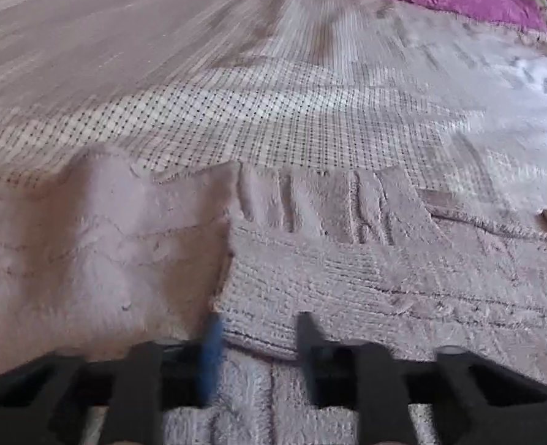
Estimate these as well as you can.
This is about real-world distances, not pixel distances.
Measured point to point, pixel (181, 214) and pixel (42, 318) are 4.0 in apart.
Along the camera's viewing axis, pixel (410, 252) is 10.7 in out.
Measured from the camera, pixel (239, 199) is 10.6 in away.
